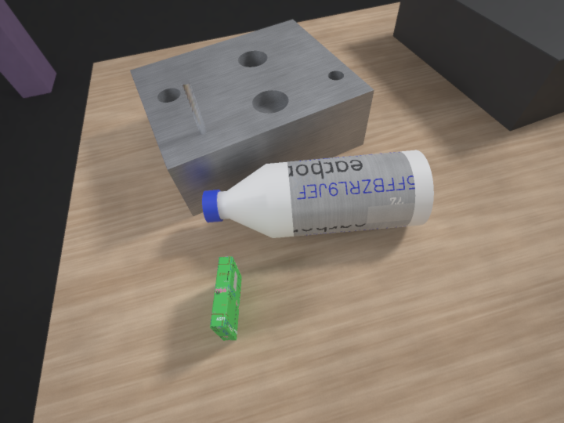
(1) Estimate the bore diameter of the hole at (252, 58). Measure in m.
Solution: roughly 0.034 m
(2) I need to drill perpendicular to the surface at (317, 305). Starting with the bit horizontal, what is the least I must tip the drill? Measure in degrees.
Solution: roughly 90°
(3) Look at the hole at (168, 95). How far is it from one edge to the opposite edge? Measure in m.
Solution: roughly 0.025 m
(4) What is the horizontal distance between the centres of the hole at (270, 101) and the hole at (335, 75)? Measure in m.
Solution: roughly 0.078 m
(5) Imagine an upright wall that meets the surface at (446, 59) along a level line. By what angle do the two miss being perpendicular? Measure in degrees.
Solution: roughly 90°
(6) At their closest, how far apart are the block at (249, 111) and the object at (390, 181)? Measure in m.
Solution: roughly 0.009 m
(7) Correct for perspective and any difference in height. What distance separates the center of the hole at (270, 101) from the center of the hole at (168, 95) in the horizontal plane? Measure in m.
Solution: roughly 0.110 m
